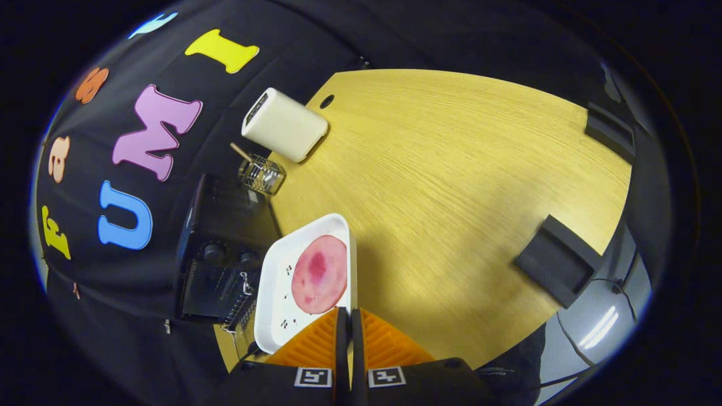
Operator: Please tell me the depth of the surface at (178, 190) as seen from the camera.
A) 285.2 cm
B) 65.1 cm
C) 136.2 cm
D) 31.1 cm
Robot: B)
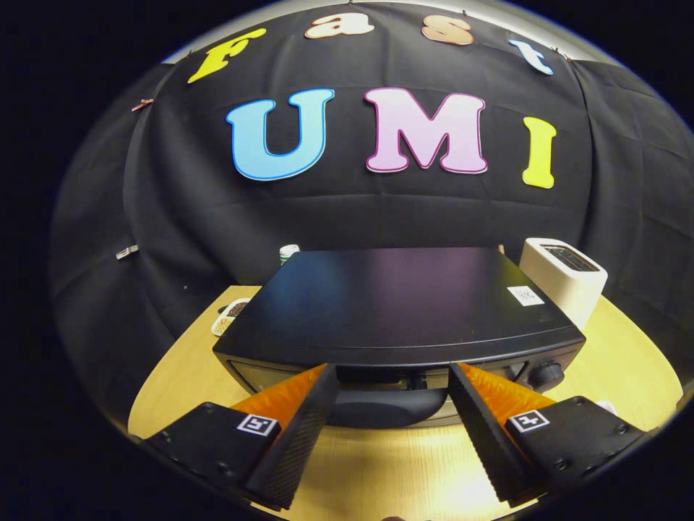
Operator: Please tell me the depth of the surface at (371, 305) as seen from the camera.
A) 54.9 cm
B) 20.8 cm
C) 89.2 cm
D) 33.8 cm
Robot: B)
